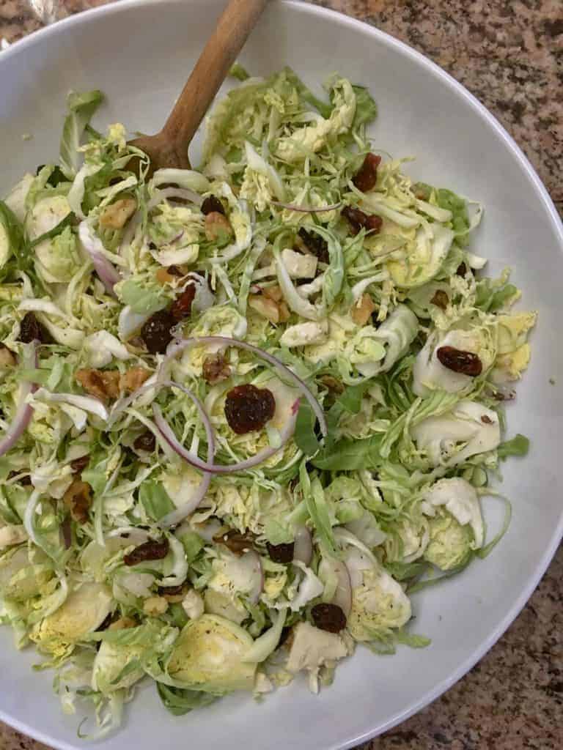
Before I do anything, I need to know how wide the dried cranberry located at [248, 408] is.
Around 1.5 centimeters.

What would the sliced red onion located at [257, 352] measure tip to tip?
Around 5.3 centimeters.

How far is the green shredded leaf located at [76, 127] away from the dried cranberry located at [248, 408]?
Around 11.3 centimeters.

